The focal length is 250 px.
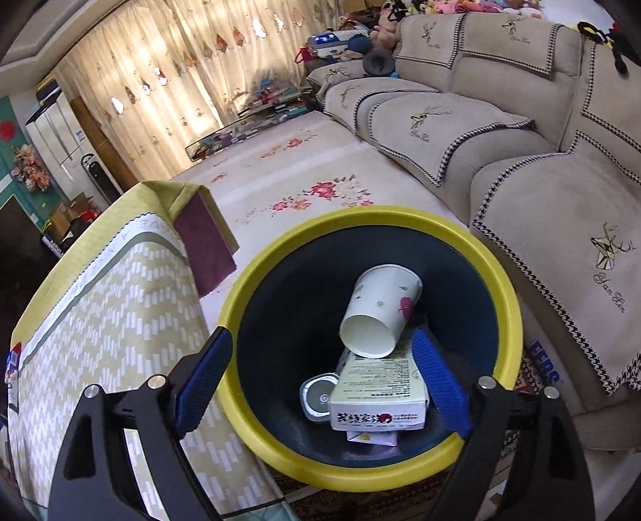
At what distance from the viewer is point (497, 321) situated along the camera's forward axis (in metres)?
0.15

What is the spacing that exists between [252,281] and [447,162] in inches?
28.96

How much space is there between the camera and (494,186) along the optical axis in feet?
1.77

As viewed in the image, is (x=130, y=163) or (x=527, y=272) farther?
(x=130, y=163)

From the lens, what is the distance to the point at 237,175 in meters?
1.54

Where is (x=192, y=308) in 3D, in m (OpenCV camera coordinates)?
(-0.128, 0.047, 0.228)

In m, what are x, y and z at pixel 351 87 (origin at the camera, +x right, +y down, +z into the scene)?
(0.188, -1.057, 1.286)

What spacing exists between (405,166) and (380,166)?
172 mm

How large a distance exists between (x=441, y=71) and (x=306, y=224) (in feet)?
5.06

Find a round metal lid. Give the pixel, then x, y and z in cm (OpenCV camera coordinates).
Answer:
(320, 398), at (0.0, 14.1, 23.5)

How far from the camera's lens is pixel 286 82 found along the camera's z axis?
2155 mm

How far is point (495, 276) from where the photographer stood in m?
0.16

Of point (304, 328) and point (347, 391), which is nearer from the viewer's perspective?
point (347, 391)

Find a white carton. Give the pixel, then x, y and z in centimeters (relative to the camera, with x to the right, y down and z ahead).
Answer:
(382, 389), at (4.7, 9.8, 17.1)

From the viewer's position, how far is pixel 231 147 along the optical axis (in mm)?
2032

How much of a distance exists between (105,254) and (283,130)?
1.95 m

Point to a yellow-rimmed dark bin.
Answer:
(258, 278)

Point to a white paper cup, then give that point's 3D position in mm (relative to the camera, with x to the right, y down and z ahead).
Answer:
[380, 311], at (52, 45, 216)

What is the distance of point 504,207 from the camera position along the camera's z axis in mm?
507

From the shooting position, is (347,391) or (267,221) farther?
(267,221)

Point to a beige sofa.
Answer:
(530, 158)

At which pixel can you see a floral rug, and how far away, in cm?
(307, 170), 130.6 cm

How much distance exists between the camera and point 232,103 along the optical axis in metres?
2.20
